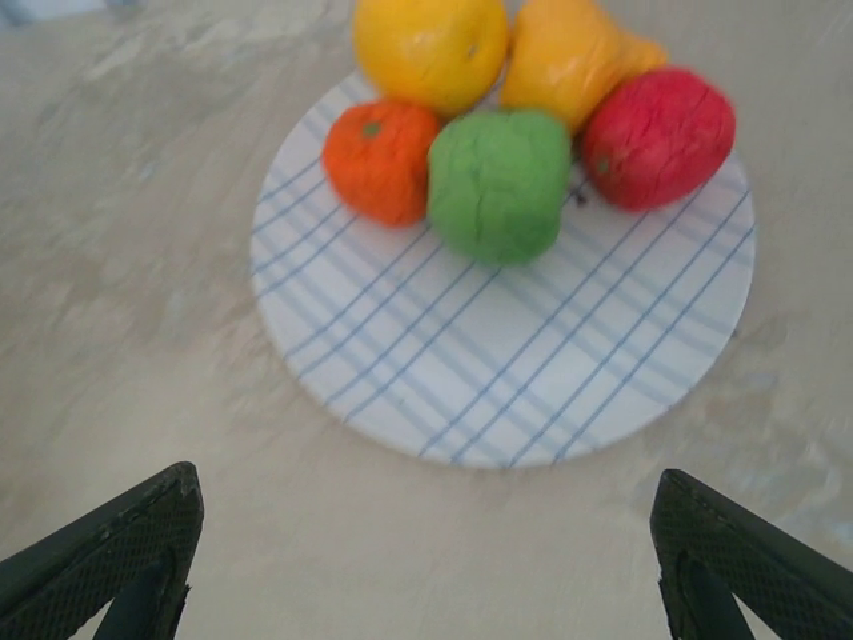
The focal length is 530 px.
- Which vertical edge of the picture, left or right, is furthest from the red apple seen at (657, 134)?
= left
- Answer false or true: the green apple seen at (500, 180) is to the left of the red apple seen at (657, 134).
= true
